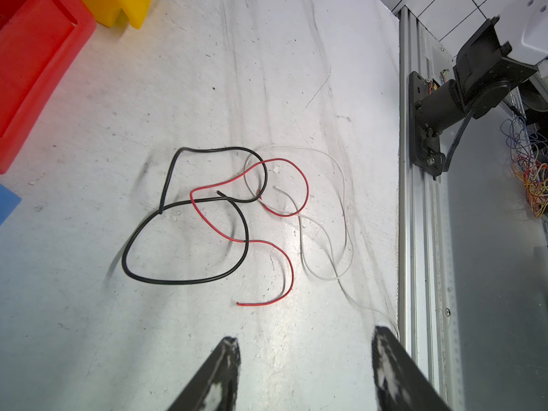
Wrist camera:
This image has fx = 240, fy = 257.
Where does the red bin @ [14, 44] sit, left or right, with respect to the gripper?
=> left
Up or down in my own frame, to aim at the red bin?
=> up
How far ahead of your fingertips is the red bin, counting only the way the gripper faces?
=> 88 mm
